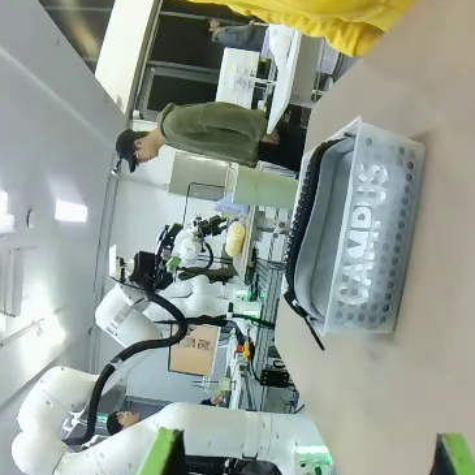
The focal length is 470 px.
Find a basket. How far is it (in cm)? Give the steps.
Position in the image: (378, 234)
Edges: (333, 332), (372, 125)
Apparent size = √((372 - 333)² + (332 - 125)²) = 211 px
Real size ≈ 20.5 cm
Depth = focal length × real size / apparent size = 470 × 20.5 / 211 = 45.7 cm
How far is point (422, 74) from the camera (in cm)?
51.6
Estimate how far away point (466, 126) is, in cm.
39.2
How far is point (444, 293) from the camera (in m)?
0.429
